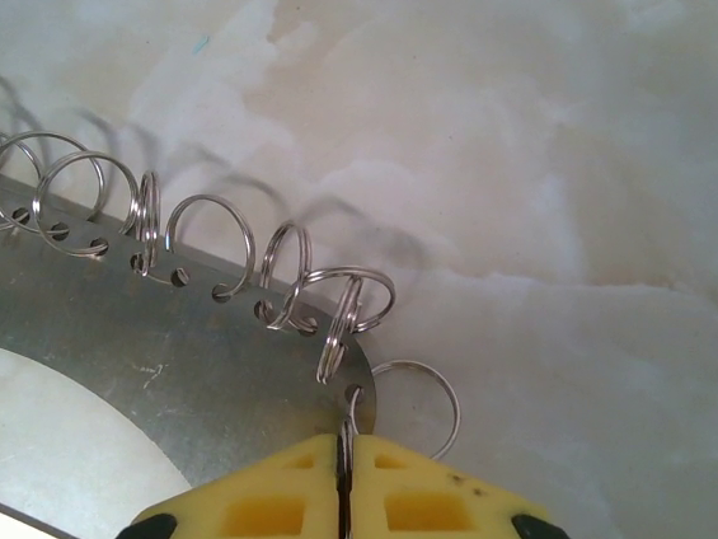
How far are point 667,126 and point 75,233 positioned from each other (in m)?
0.142

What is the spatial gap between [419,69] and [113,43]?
0.250 feet

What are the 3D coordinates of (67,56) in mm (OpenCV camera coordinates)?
(-72, -53, 121)

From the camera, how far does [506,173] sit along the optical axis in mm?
118

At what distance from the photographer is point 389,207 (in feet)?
0.380

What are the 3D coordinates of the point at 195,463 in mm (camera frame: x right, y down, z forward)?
(-35, 41, 105)

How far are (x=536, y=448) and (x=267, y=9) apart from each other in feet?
0.397

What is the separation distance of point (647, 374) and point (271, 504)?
0.284 ft

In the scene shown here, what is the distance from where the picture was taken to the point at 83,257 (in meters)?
0.112

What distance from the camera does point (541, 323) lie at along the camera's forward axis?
0.112 metres

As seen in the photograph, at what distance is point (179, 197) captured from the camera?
0.379ft

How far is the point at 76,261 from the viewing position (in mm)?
112

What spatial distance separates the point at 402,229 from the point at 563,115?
0.158 ft

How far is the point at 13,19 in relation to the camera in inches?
4.82

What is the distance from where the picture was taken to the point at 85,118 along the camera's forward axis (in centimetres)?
11.8

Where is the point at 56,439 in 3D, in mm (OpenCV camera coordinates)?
(-66, 37, 106)

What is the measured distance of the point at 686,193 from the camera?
0.387 ft

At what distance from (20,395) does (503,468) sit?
0.350 ft
